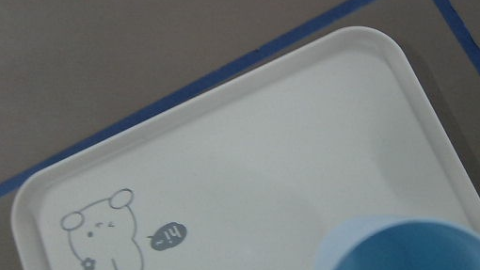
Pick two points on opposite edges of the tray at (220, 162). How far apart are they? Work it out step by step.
Real size ≈ 31.6 cm
Edge pixels: (16, 245), (447, 136)
Apparent size = √((447 − 16)² + (245 − 136)²) = 445 px
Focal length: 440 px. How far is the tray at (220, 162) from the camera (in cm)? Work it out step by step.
Depth = focal length × real size ÷ apparent size = 440 × 31.6 ÷ 445 = 31.2 cm
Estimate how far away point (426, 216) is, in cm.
28.9
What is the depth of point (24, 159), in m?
0.34
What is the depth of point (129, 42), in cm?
34.3
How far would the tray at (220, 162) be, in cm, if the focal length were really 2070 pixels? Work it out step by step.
Depth = focal length × real size ÷ apparent size = 2070 × 31.6 ÷ 445 = 147.0 cm
